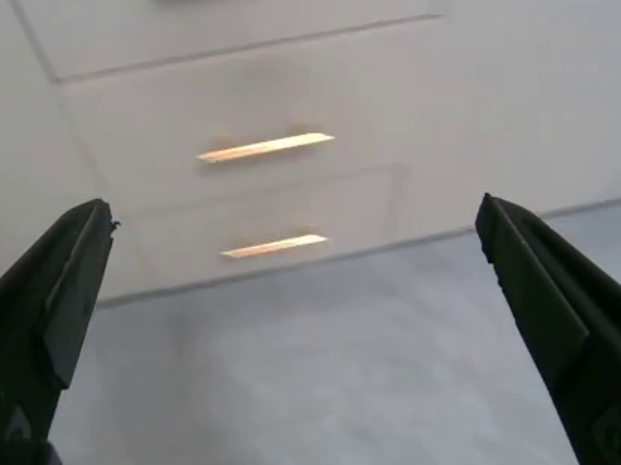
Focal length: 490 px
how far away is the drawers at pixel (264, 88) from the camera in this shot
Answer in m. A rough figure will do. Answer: Roughly 0.57m.
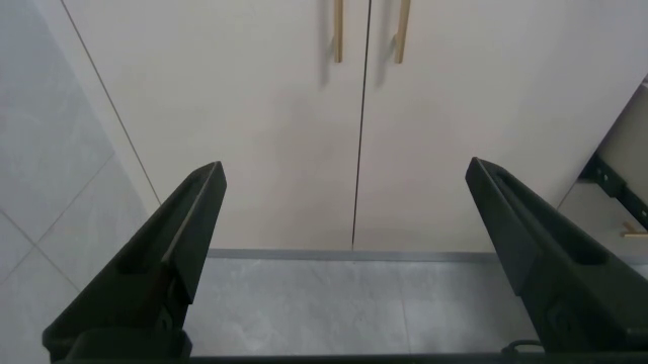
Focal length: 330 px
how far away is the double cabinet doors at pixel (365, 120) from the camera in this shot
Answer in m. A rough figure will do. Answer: Roughly 0.53m.
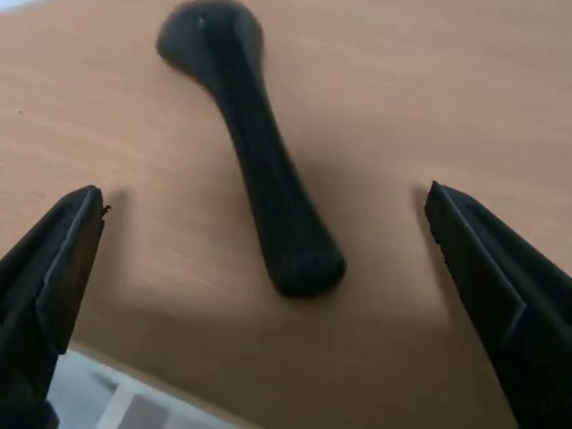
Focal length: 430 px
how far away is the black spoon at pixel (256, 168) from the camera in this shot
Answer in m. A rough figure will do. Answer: Roughly 0.16m.
